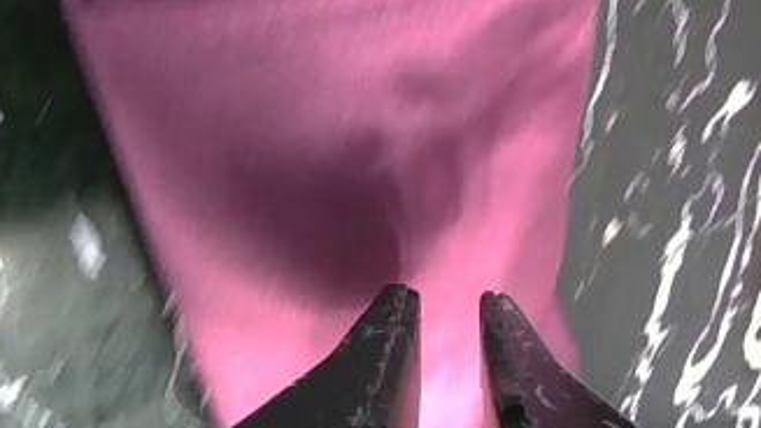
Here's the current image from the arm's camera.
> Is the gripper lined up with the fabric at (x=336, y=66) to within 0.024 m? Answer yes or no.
No.
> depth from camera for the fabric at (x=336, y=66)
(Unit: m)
It's 0.128 m away.
